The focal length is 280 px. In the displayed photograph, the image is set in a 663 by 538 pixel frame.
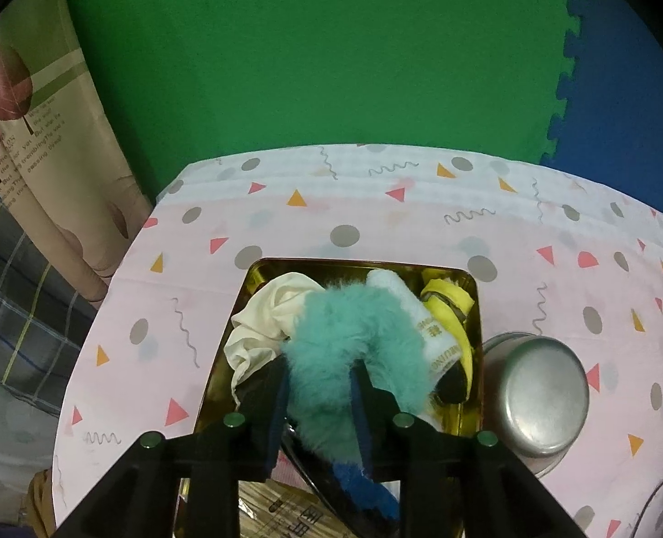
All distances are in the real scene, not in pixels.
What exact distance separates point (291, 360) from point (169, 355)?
0.187 meters

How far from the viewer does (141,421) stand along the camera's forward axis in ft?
0.625

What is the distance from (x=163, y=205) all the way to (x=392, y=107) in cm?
37.9

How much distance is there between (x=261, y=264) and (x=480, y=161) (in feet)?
1.086

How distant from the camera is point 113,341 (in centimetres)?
24.8

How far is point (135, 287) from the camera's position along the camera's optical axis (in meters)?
0.291

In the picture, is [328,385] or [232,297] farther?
[232,297]

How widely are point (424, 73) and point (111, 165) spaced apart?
531 millimetres

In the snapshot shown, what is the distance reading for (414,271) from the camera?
0.649 ft

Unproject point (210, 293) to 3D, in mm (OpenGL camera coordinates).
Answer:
(-124, -23, -267)

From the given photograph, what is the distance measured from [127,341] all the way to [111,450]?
127 mm

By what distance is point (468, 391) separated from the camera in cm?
14.9

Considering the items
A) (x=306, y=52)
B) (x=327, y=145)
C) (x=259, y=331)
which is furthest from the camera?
(x=327, y=145)

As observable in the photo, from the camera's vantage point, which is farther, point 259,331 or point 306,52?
point 306,52

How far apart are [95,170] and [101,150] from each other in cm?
4.1

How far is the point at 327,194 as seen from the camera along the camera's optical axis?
0.330 metres

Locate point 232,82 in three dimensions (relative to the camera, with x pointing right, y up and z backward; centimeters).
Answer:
(-14.7, 29.4, -34.4)

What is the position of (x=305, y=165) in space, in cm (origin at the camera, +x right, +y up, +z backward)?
(-3.5, 14.8, -37.7)

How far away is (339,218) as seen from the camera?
0.303 meters

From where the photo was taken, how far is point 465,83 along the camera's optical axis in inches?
11.19

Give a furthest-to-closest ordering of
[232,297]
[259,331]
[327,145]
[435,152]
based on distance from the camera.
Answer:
1. [327,145]
2. [435,152]
3. [232,297]
4. [259,331]

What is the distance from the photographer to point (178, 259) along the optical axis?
30.6cm

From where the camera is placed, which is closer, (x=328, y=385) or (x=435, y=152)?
(x=328, y=385)
